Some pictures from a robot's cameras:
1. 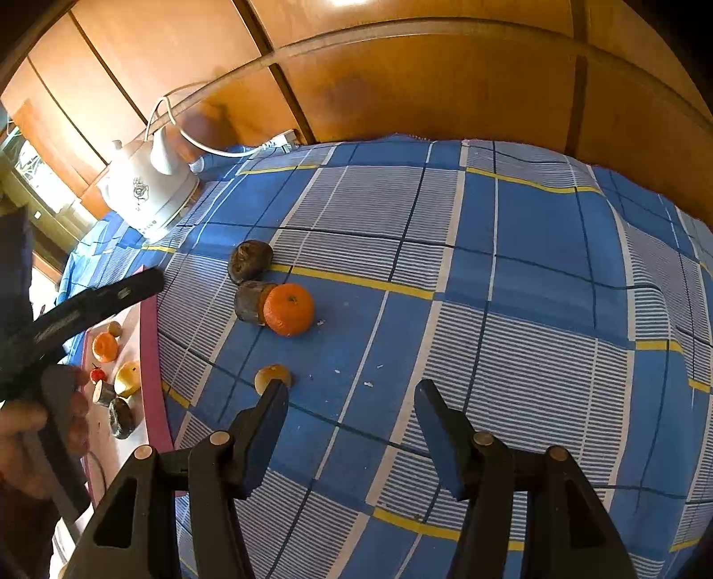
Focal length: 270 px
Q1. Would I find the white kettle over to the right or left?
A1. left

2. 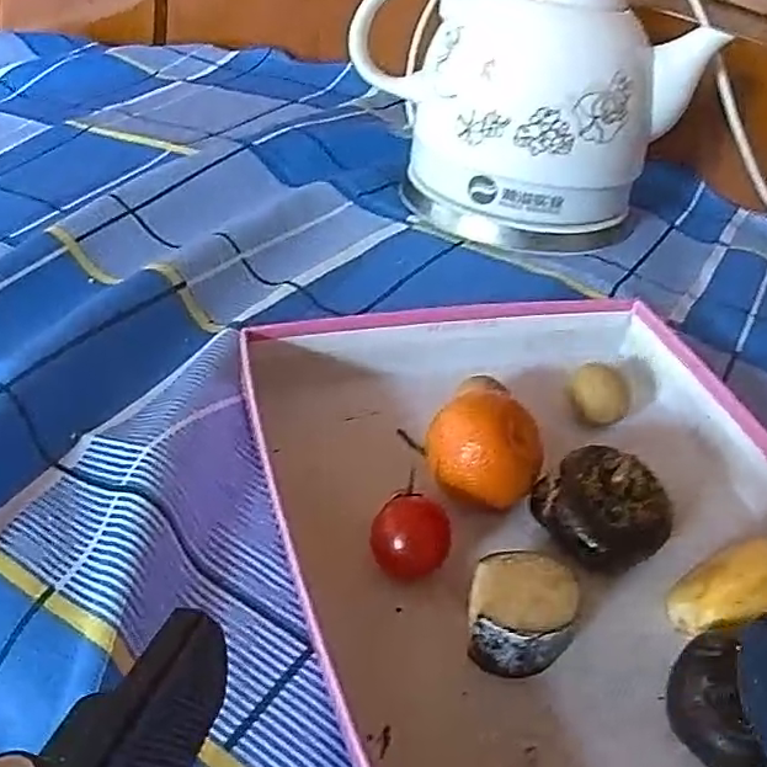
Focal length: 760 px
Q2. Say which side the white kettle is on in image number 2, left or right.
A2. right

